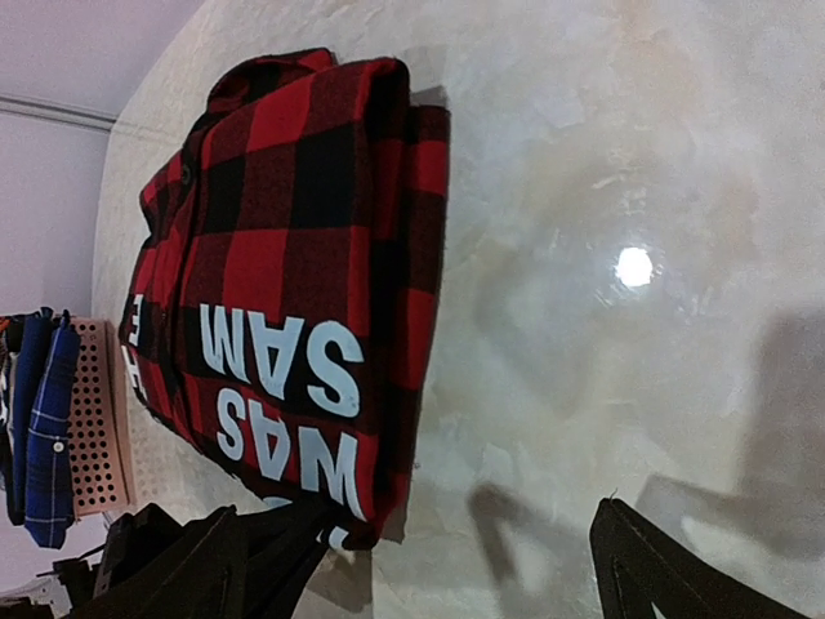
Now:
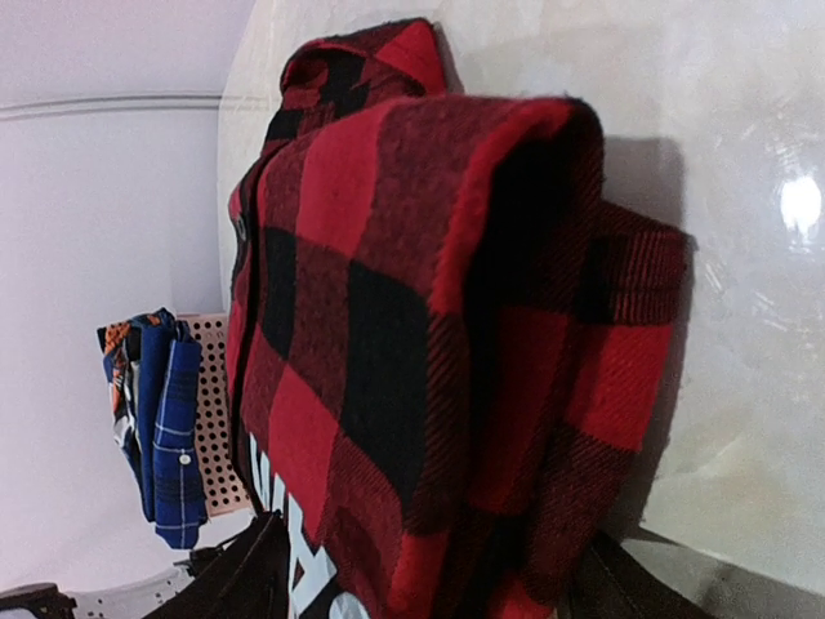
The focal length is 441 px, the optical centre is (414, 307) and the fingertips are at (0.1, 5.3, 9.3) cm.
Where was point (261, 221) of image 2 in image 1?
[204, 165]
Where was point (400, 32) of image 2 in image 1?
[311, 53]
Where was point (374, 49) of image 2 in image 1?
[297, 60]
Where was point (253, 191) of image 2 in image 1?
[198, 149]
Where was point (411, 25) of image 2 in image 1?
[318, 50]
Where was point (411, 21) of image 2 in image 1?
[320, 53]
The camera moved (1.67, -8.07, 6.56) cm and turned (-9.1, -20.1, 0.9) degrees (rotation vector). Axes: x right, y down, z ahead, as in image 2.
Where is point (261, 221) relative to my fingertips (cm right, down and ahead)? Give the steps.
Match in image 1: (204, 165)
Lens distortion: too large to triangulate
Depth by eye ≈ 15.2 cm
Right of the camera ≈ -5.6 cm
Down from the camera ≈ -3.2 cm
From the fingertips = (right, down, depth) − fingertips = (-5.6, -3.2, 15.2) − (0.1, 5.3, 9.3) = (-5.7, -8.5, 5.9) cm
Would closing now pinch that exact spot? no
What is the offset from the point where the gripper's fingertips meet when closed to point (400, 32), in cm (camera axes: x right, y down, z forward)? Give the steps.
Match in image 1: (311, 53)
Lens distortion: too large to triangulate
Depth by eye ≈ 11.5 cm
Right of the camera ≈ -0.4 cm
Down from the camera ≈ -8.3 cm
From the fingertips = (right, down, depth) − fingertips = (-0.4, -8.3, 11.5) − (0.1, 5.3, 9.3) = (-0.5, -13.6, 2.2) cm
Would closing now pinch that exact spot? no
